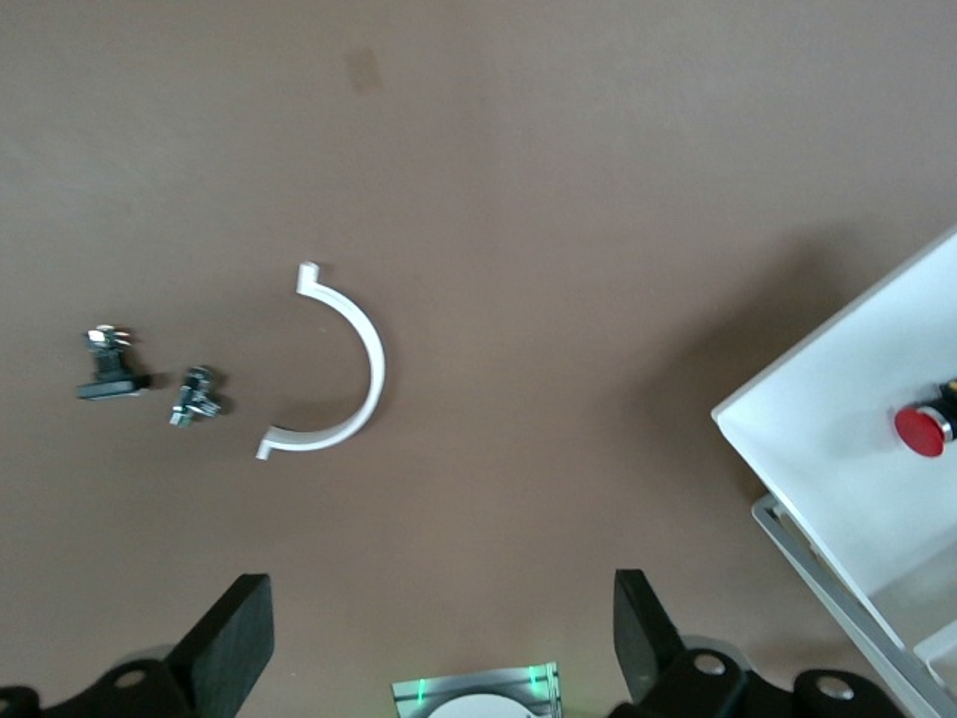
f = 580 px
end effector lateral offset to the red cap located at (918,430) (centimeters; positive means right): 32.4
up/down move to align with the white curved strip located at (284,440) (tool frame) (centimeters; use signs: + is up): -4.5
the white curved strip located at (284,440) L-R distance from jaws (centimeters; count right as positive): -18.3
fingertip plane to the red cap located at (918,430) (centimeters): 25.0
